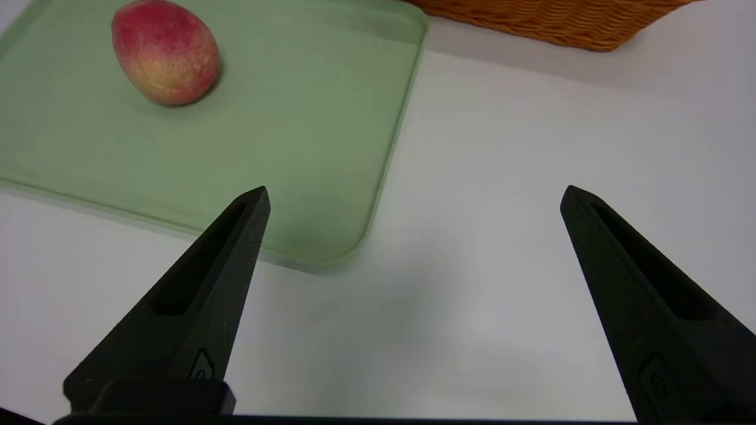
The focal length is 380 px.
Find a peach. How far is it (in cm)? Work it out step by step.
Location: (163, 42)
Edges: (123, 70), (208, 28)
Apparent size = √((208 - 123)² + (70 - 28)²) = 95 px
Actual size ≈ 7.0 cm
Distance = focal length · actual size / apparent size = 380 · 7.0 / 95 = 28.0 cm
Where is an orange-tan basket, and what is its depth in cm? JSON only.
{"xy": [589, 24], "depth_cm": 32.1}
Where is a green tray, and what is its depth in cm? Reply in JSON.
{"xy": [290, 130], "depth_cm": 31.5}
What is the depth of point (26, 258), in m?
0.274
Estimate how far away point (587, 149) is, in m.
0.310
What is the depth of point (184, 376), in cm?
6.6
